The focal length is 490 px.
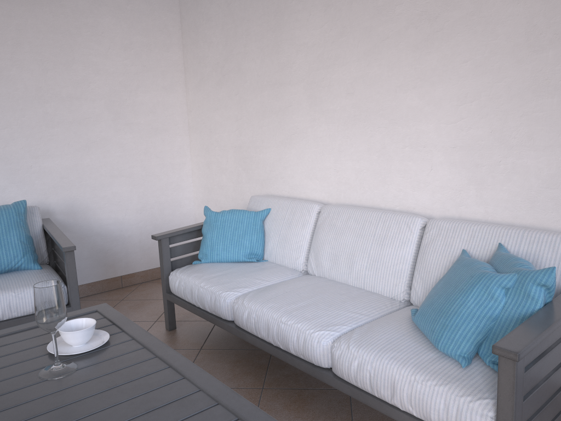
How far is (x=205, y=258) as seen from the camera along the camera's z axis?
2902 mm

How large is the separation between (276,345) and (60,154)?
227 cm

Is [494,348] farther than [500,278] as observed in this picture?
No

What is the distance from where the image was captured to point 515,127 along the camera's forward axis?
199 cm

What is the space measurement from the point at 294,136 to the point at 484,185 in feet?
4.17

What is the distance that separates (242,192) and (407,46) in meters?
1.67

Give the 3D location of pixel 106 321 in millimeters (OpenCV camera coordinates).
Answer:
(-685, 436, 1908)

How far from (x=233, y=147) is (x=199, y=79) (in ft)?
2.22

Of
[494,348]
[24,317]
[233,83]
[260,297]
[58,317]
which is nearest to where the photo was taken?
[494,348]

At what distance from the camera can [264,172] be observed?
3342 millimetres

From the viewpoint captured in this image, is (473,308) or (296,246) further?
(296,246)

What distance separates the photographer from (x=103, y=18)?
139 inches

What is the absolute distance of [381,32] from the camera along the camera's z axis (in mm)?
2436

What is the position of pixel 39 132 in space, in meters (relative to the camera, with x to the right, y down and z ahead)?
(-1.66, -0.54, 3.35)

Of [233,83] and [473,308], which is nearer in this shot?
[473,308]

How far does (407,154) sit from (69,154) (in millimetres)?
2401

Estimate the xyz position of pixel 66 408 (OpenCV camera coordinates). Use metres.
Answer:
(-0.57, 0.53, 1.30)

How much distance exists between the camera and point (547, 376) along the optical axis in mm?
1437

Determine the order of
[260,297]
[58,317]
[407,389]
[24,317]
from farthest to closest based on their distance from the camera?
[24,317], [260,297], [407,389], [58,317]

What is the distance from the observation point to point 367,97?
2.56m

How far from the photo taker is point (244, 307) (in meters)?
2.28

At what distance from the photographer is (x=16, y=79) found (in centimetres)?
323

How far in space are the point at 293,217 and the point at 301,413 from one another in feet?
3.66
